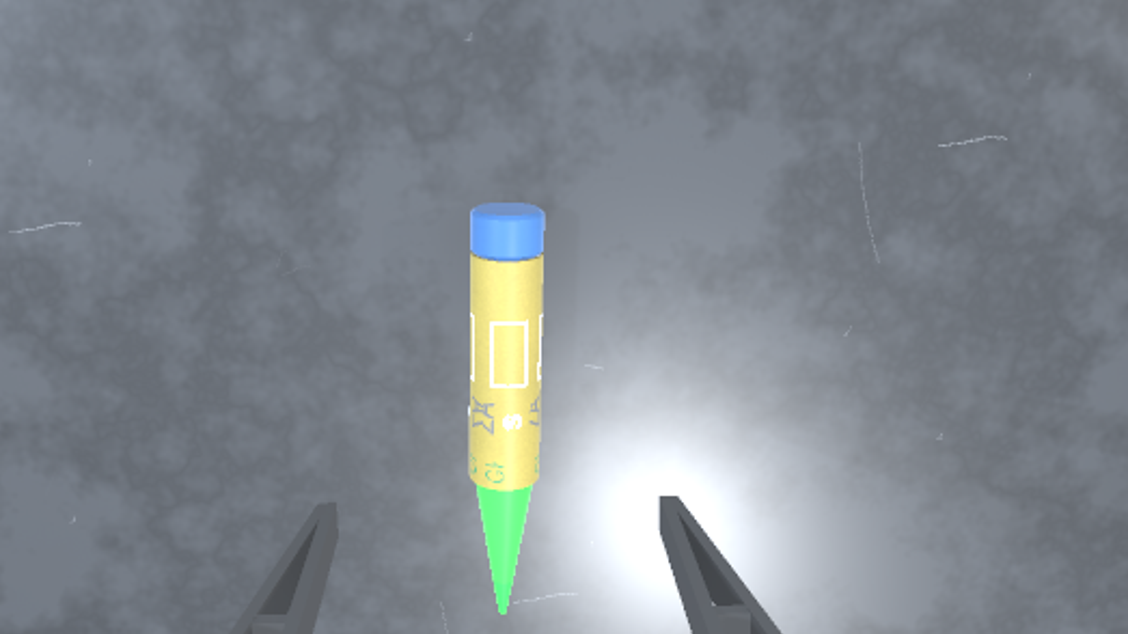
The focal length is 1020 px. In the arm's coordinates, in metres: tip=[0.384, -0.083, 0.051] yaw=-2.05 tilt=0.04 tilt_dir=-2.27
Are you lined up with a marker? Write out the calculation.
Marker: pixel (505, 374)
Going straight down, the gripper lands at: (480, 333)
Gap right in the picture ≈ 0.006 m
Gap up in the picture ≈ -0.009 m
Picture right, in the arm's axes = (cos(yaw), sin(yaw)) = (cos(-2.05), sin(-2.05)) = (-0.461, -0.887)
Picture up, in the arm's axes = (-sin(yaw), cos(yaw)) = (0.887, -0.461)
Move = gap right * picture right + gap up * picture up = 0.006 * (-0.461, -0.887) + (-0.009) * (0.887, -0.461) = (-0.011, -0.001) m
New position = tip + move = (0.384, -0.083) + (-0.011, -0.001) = (0.373, -0.084) m
Length of the move = sqrt((-0.011)^2 + (-0.001)^2) = 0.011 m
Lined up (within 0.02 m)? 0.011 < 0.02, so yes
